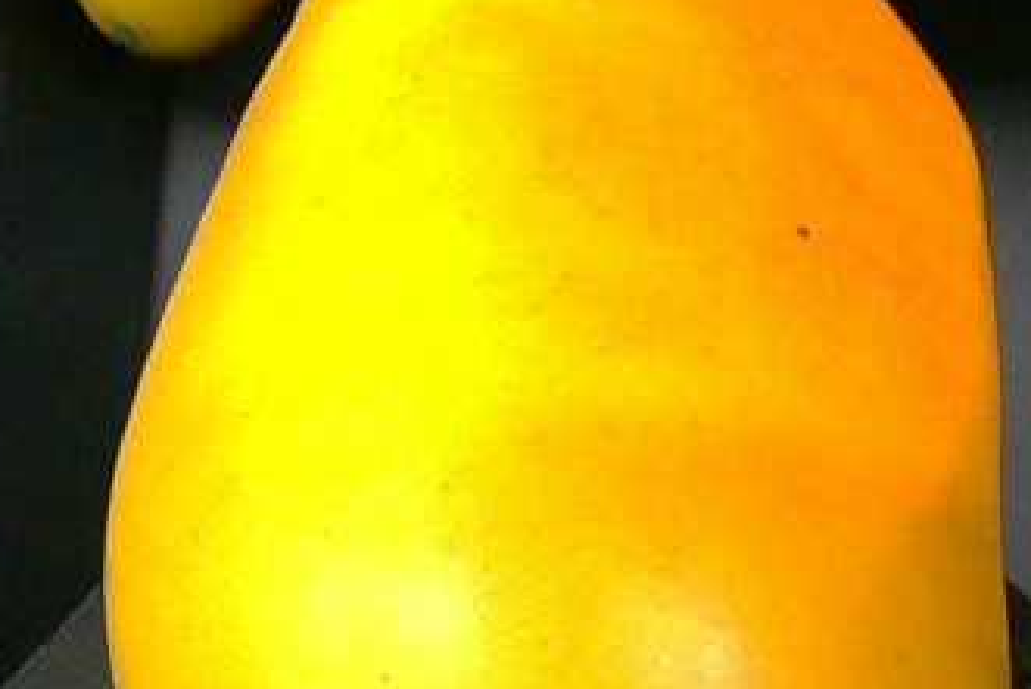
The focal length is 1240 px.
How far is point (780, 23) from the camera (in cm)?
7.8
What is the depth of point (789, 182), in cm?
7.0
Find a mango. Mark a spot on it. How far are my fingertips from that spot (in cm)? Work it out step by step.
Where the fingertips would meet: pixel (547, 564), depth ~ 10.0 cm
Mango: pixel (540, 303), depth ~ 6.4 cm
Forward = object depth - fingertip depth = 6.4 - 10.0 = -3.6 cm
Right of the fingertips ~ -0.3 cm
Down from the fingertips ~ -2.2 cm
Total distance = sqrt(forward**2 + right**2 + down**2) = sqrt((-3.6)**2 + (-0.3)**2 + (-2.2)**2) = 4.2 cm
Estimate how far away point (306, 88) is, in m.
0.08
